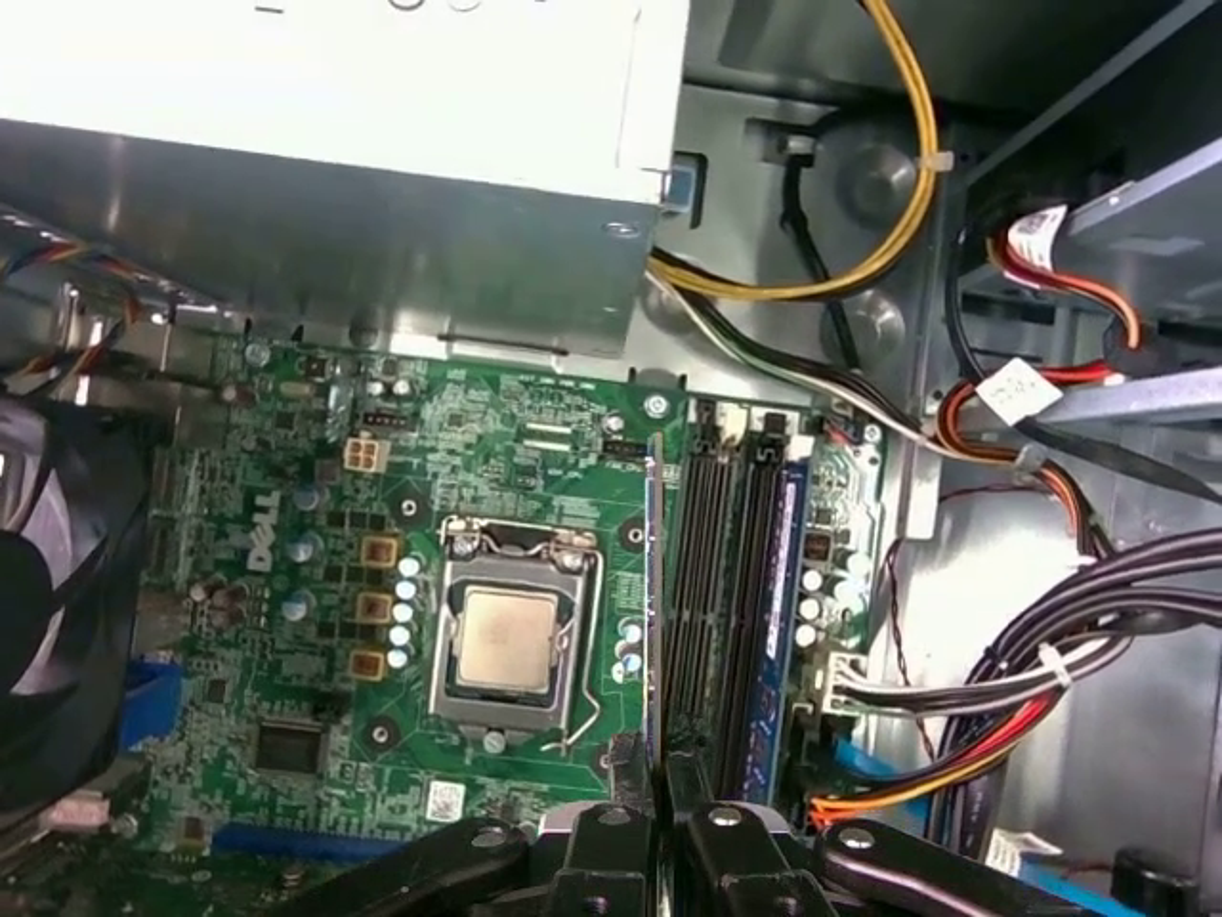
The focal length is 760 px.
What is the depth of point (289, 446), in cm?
24.8
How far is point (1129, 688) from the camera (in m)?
0.275
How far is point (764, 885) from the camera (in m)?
0.085
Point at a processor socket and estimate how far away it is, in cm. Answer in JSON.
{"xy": [520, 583], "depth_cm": 24.5}
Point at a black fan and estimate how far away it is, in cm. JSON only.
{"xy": [73, 463], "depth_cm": 17.6}
